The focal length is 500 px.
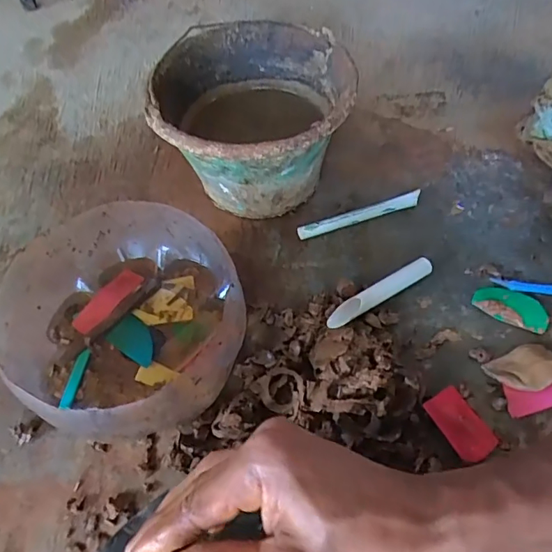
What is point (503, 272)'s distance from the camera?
0.605 meters

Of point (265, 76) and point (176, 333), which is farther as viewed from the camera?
point (265, 76)

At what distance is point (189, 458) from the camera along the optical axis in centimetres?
51.2

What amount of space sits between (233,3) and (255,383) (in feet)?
2.601

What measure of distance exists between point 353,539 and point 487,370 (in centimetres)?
36.7

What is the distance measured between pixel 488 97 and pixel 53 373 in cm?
71.3

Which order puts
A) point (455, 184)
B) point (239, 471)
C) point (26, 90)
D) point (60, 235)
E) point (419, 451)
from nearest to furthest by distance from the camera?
point (239, 471), point (419, 451), point (60, 235), point (455, 184), point (26, 90)

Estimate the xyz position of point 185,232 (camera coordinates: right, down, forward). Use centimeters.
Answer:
(-10.6, -5.1, 58.6)

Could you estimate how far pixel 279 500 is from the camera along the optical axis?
231mm

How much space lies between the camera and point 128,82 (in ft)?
2.979

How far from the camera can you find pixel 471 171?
0.700 m

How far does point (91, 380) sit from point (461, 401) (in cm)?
39.7

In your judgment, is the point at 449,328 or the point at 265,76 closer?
the point at 449,328

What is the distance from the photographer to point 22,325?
544mm

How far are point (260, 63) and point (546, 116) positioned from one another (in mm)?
405

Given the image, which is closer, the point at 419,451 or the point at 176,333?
the point at 419,451

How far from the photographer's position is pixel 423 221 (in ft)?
2.137

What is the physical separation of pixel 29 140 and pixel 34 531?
2.058ft

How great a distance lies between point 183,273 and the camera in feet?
2.039

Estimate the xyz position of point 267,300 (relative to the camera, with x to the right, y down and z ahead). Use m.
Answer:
(-0.010, 0.031, 0.616)

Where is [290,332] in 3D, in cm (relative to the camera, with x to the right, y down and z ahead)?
(1.7, 6.6, 57.7)

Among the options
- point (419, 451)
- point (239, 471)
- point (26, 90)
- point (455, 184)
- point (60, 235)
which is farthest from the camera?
point (26, 90)

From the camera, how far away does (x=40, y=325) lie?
1.870 feet
